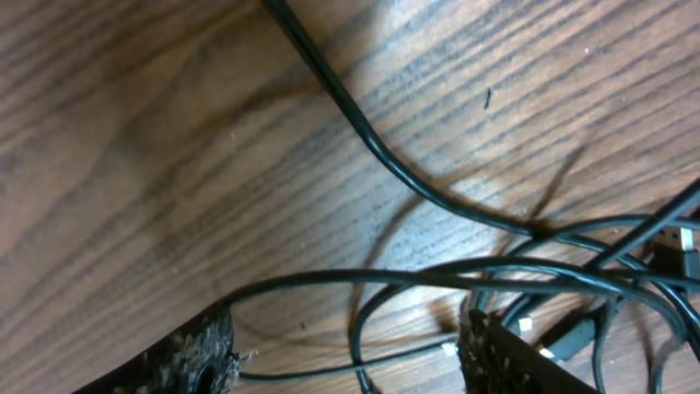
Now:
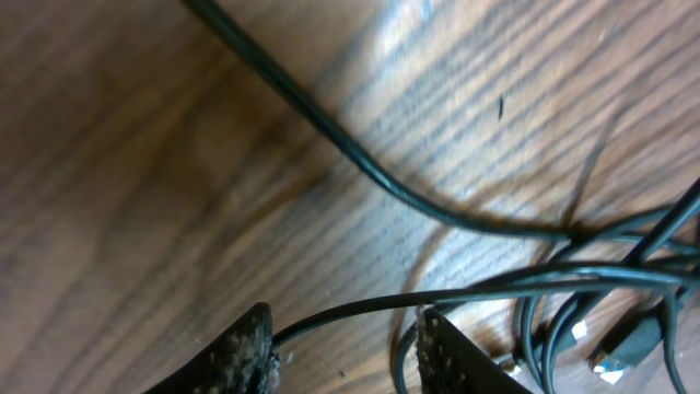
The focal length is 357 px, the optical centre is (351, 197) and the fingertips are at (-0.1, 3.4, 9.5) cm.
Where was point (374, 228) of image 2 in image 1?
[356, 190]
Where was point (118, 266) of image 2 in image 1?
[113, 183]
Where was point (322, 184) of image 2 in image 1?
[316, 139]
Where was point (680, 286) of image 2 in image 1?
[618, 293]
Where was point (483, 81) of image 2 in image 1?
[476, 71]
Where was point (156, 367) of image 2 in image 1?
[131, 288]
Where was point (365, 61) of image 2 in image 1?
[373, 32]
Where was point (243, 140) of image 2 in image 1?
[251, 84]
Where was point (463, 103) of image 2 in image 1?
[455, 88]
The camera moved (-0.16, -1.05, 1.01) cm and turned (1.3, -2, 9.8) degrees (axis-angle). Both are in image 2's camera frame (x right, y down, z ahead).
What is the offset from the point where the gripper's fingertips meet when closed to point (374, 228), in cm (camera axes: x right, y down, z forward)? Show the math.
Same point in image 1: (356, 190)
Lens distortion: small
With the camera's turn undone = (356, 190) rotated by (-1.3, 2, -9.8) degrees = (368, 196)
Disparity in y = 196 - 228 = -32 px
Pixels from centre = 196 - 197 = -1 px
Depth = (focal length × move down - pixels from centre × move ahead) / disparity = (357 × (-1.05) - (-1) × 1.01) / (-32) = (-374.85 - (-1.01)) / (-32) = -373.84 / (-32) = 11.7 cm
Right of the camera = (x - centre x) × depth / focal length = (374 - 351) × 11.7 / 357 = 0.8 cm
Down from the camera = (y - centre y) × depth / focal length = (228 - 197) × 11.7 / 357 = 1.0 cm
Offset = (right, down, depth) - fingertips = (0.8, 1.0, 11.7) - (-0.1, 3.4, 9.5) = (0.9, -2.4, 2.2) cm
Would closing now pinch that exact spot? no
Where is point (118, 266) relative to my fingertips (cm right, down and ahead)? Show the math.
Same point in image 1: (113, 183)
Lens distortion: small
With the camera's turn undone = (113, 183) rotated by (-1.3, 2, -9.8) degrees = (132, 230)
Disparity in y = 230 - 266 = -36 px
Pixels from centre = 230 - 197 = 33 px
Depth = (focal length × move down - pixels from centre × move ahead) / disparity = (357 × (-1.05) - 33 × 1.01) / (-36) = (-374.85 - 33.33) / (-36) = -408.18 / (-36) = 11.3 cm
Right of the camera = (x - centre x) × depth / focal length = (118 - 351) × 11.3 / 357 = -7.4 cm
Down from the camera = (y - centre y) × depth / focal length = (266 - 197) × 11.3 / 357 = 2.2 cm
Offset = (right, down, depth) - fingertips = (-7.4, 2.2, 11.3) - (-0.1, 3.4, 9.5) = (-7.3, -1.2, 1.8) cm
Would closing now pinch that exact spot? no
